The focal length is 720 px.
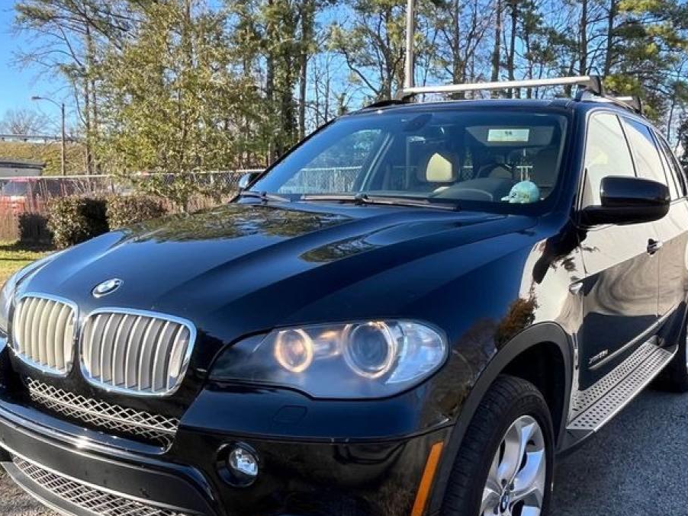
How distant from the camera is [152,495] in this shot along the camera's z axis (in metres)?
1.98

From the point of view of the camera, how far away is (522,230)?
270 centimetres

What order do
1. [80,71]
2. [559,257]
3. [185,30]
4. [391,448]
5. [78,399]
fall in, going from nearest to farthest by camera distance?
[391,448], [78,399], [559,257], [185,30], [80,71]

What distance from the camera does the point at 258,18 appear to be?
96.1 feet

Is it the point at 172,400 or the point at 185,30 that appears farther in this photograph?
the point at 185,30

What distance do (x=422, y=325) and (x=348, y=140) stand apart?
2.21 m

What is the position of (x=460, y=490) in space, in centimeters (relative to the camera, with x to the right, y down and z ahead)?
(33, 66, 200)

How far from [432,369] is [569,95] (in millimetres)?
2697

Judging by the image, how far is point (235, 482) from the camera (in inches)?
74.0

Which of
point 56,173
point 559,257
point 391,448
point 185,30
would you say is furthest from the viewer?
point 56,173

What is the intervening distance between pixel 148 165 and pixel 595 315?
12154 millimetres

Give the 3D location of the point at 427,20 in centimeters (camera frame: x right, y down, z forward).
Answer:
(397, -1127, 3462)

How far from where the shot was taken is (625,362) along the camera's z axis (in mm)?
3680

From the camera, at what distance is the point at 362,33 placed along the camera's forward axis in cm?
3253

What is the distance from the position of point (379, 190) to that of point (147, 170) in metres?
11.4

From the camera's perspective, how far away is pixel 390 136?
3837 millimetres

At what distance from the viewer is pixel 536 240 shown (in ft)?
8.68

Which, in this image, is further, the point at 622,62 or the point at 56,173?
the point at 56,173

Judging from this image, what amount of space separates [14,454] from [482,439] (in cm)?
158

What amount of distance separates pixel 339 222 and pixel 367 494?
1.22 meters

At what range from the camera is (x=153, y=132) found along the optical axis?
1369cm

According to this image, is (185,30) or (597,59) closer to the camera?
(185,30)

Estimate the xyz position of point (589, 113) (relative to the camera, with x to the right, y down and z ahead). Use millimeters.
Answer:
(1204, -709, 3551)
